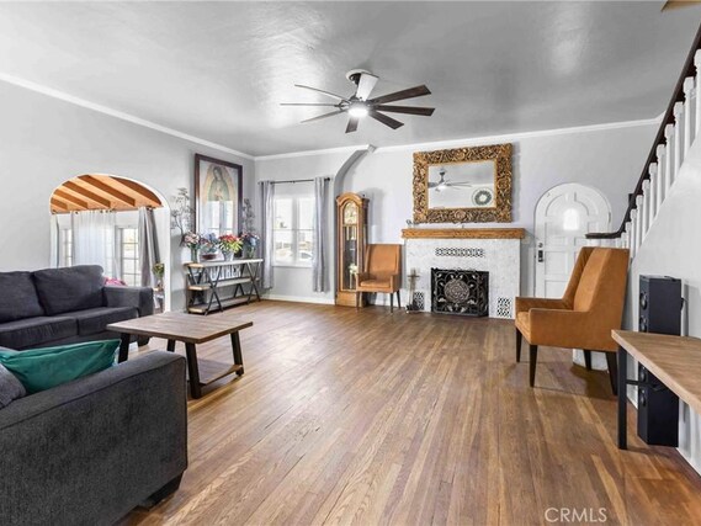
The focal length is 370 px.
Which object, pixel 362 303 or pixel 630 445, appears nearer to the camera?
pixel 630 445

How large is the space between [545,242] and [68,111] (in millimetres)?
6373

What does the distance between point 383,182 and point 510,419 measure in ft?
15.4

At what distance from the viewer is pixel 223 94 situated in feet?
13.1

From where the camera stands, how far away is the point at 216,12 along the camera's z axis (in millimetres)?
2572

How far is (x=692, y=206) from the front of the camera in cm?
204

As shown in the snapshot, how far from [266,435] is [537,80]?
4.03m

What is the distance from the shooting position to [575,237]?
533cm

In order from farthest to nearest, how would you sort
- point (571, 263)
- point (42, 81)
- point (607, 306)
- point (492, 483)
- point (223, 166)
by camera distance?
point (223, 166) > point (571, 263) > point (42, 81) > point (607, 306) > point (492, 483)

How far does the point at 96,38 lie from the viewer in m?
2.87

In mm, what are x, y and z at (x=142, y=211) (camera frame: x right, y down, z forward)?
(-3118, -774, 5433)

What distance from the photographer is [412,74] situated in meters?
3.53

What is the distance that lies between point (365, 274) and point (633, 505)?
15.3 feet

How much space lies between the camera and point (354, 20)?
2.66m

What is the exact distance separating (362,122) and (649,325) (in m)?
3.99

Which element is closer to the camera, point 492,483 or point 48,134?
point 492,483

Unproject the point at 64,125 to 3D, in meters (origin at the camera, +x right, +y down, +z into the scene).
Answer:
(-3.18, -1.54, 4.03)

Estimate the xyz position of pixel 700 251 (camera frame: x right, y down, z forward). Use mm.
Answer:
(1829, -58, 1945)

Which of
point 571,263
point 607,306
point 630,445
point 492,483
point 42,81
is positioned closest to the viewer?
point 492,483

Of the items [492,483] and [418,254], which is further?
[418,254]

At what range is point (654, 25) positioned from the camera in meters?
2.79

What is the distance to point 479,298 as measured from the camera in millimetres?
5649

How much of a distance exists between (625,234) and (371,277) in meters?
3.70
